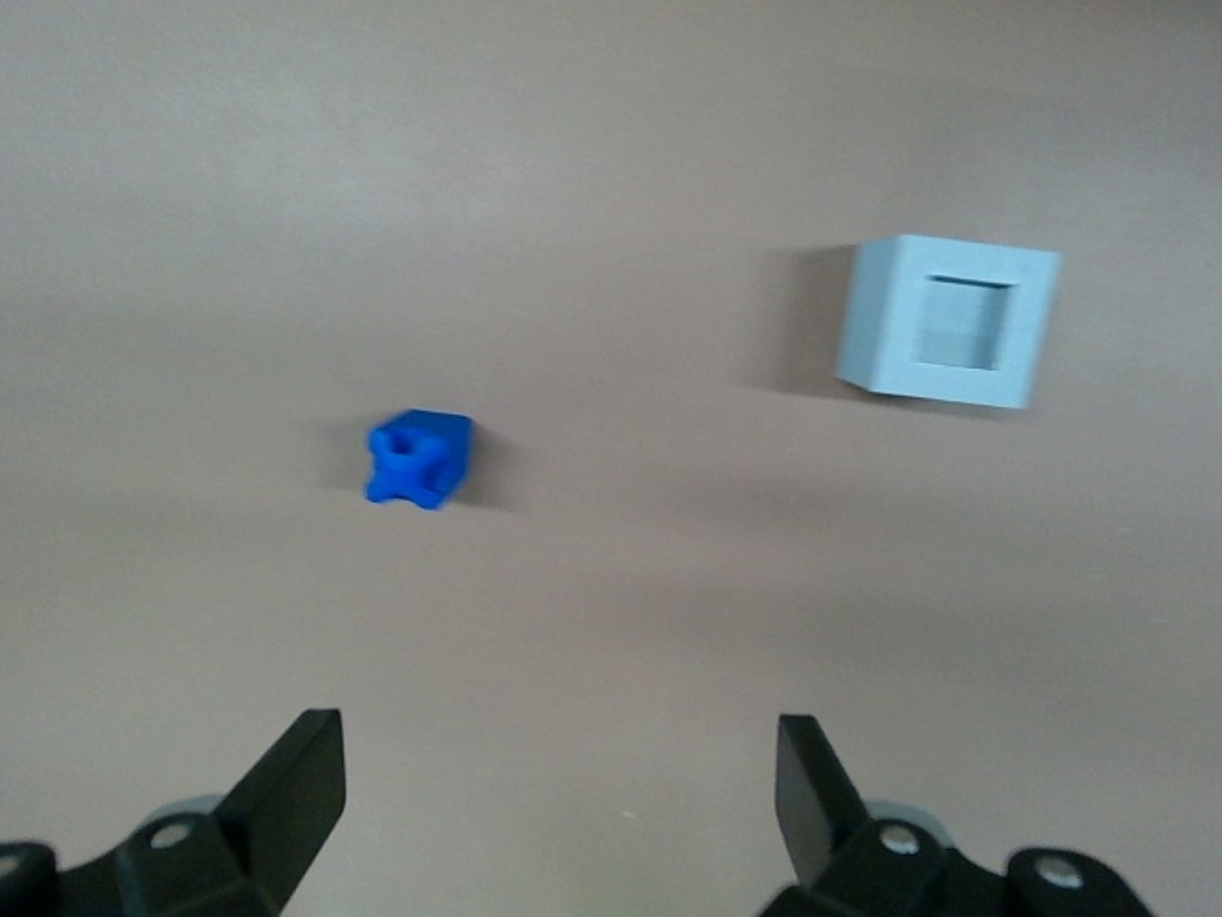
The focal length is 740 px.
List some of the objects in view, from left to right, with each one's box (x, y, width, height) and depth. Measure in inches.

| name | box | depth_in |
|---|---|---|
| blue plastic block | [365, 409, 109, 101] | 17.0 |
| blue plastic block | [838, 235, 222, 172] | 17.1 |

